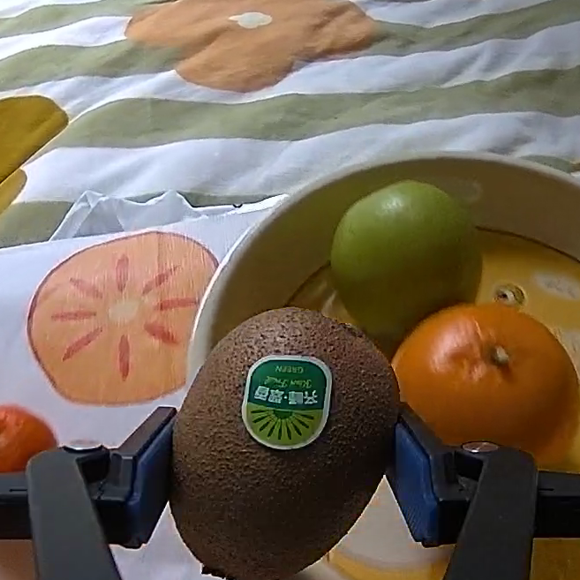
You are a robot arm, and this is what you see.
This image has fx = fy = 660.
> Depth check: which is nearer the camera, the round green apple at (x=405, y=254) or the orange at (x=116, y=311)?
The round green apple
> Is the kiwi's width under 3 centimeters? Write 1 for yes and 0 for no.
0
> Where along the depth axis is the kiwi, counting from the camera?
12.1 centimeters
> Could you work out the distance between the orange at (x=116, y=311) and the round green apple at (x=405, y=254)?
11.6 centimeters
